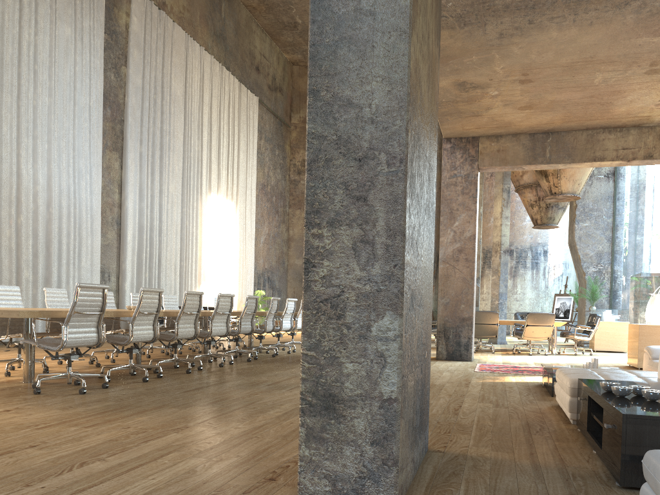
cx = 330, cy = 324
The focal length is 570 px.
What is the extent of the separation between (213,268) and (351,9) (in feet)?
53.6

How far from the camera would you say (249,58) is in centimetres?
2071

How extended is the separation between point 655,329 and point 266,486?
329 inches

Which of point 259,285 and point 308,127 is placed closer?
point 308,127

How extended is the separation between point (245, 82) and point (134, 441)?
19.6 meters

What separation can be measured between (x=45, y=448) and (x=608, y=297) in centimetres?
1489

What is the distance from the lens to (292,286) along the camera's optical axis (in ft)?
82.9

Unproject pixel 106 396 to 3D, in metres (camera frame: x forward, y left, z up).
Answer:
(5.10, 2.02, -0.65)

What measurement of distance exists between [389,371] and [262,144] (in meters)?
21.2

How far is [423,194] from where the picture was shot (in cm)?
284

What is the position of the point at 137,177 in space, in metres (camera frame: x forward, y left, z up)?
(14.25, 4.84, 3.69)

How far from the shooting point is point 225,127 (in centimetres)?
1874

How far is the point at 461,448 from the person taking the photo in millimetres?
3482

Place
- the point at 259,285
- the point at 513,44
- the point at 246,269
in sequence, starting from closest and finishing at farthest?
1. the point at 513,44
2. the point at 246,269
3. the point at 259,285

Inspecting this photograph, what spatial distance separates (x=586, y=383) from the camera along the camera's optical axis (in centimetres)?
394

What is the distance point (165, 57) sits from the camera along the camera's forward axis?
15285 mm

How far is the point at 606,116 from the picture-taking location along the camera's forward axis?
8.56 meters

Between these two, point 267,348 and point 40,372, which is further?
point 267,348

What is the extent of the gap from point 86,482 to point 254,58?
21.4m

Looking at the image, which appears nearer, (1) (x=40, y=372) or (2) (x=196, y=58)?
(1) (x=40, y=372)

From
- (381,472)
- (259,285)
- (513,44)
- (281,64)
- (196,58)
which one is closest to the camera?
(381,472)

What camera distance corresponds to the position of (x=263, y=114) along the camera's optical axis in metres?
22.1

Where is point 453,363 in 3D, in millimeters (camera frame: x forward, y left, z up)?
(9375, -2043, -647)
